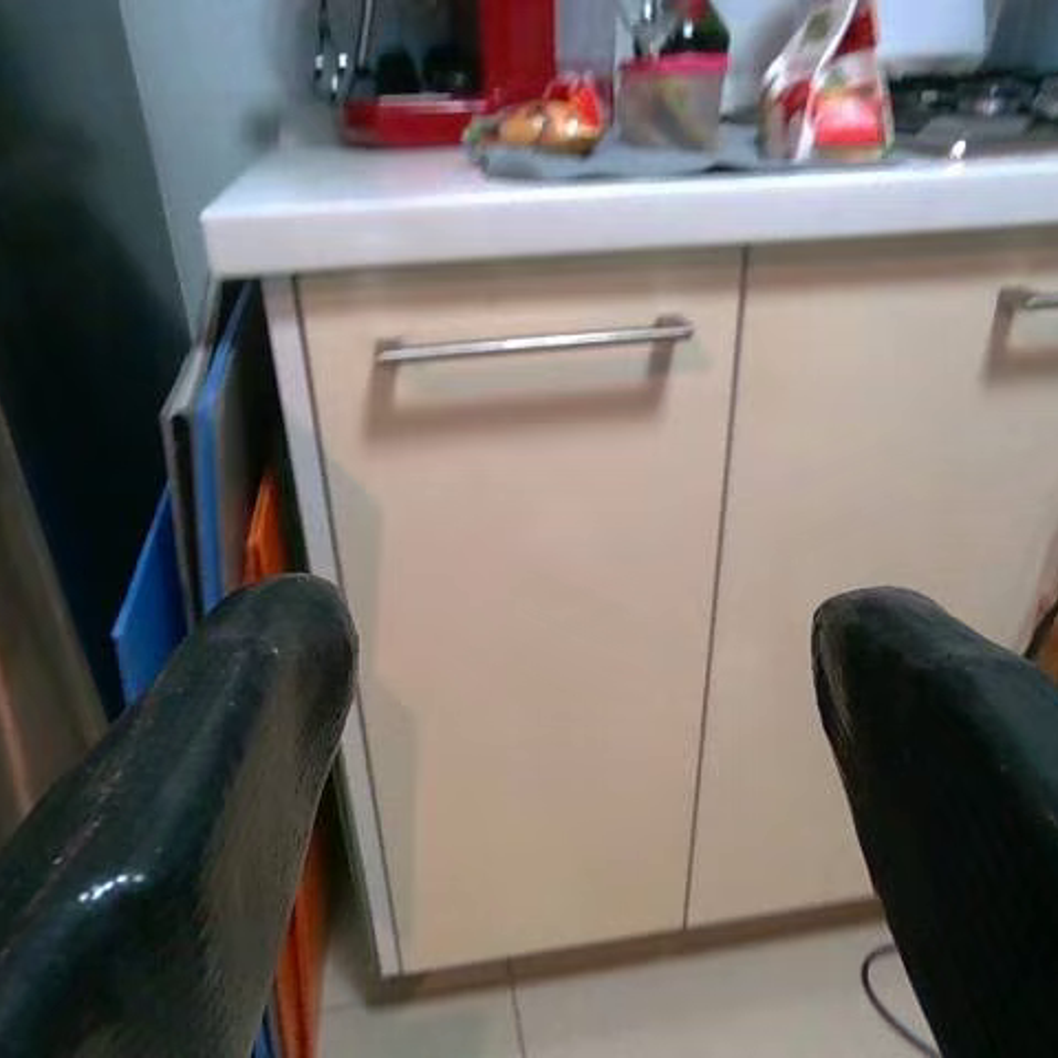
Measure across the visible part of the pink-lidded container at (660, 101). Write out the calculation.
Physical size ≈ 7.5 cm
Opposite edges: (618, 101), (719, 101)
Size in pixels = 719 - 618 = 101 px
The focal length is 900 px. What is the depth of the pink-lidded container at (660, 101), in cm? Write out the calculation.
Depth = focal length * physical size / size in pixels = 900 * 7.5 / 101 = 66.8 cm
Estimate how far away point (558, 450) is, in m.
0.632
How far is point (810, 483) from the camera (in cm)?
68.1
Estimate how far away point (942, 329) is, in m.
0.637
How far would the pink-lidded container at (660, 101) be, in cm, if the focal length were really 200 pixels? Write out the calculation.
Depth = focal length * physical size / size in pixels = 200 * 7.5 / 101 = 14.9 cm
